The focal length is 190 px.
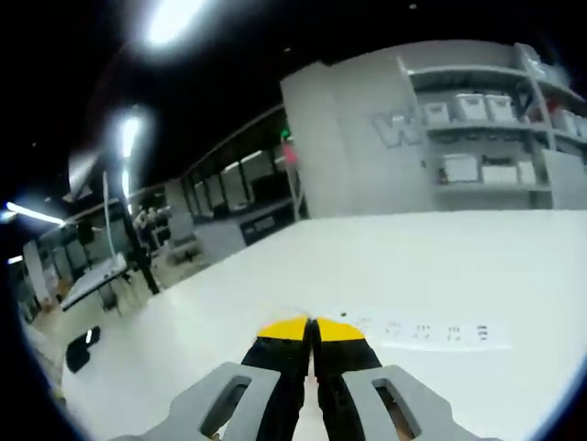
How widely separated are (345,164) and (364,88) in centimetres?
124.7

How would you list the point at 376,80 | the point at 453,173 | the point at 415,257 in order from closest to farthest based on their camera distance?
the point at 415,257 < the point at 453,173 < the point at 376,80

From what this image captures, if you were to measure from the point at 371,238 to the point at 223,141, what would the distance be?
4263 millimetres

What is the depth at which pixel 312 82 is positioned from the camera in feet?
7.71

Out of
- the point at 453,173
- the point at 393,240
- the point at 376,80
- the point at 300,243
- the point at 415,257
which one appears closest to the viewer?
the point at 415,257

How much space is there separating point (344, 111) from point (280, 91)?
1310 mm

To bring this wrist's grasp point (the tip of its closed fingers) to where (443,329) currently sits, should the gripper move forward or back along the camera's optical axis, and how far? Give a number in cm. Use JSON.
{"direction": "forward", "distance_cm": 5.1}

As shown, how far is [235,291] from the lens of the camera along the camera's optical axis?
1.355 feet

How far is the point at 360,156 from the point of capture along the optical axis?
2607 millimetres

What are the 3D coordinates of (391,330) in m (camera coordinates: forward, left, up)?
(0.214, -0.111, -0.137)

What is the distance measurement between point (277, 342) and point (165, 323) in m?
0.40

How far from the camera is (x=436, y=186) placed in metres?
1.89

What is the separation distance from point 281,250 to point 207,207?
4.43 m

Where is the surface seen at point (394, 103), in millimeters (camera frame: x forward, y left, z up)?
(2145, -1239, 1748)

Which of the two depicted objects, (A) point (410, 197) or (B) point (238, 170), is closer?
(A) point (410, 197)

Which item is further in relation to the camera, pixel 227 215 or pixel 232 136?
pixel 232 136

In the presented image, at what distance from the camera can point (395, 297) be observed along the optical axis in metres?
0.28

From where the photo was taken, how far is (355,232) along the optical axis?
65.3 centimetres

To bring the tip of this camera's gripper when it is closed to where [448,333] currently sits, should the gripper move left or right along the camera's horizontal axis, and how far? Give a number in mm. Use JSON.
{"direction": "right", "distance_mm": 165}

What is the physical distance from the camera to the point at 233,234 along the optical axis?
2.10 metres

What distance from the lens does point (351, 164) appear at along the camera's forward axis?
2.62m

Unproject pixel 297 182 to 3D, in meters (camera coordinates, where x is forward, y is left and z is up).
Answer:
(2.908, 0.148, 0.676)

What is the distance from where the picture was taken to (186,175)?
4.27 metres

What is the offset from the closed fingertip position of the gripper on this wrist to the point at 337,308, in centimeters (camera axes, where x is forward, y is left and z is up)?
(16.6, -3.8, -7.7)

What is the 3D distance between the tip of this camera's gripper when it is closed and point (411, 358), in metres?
0.15

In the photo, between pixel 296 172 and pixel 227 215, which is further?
pixel 296 172

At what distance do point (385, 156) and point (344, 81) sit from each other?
4.379ft
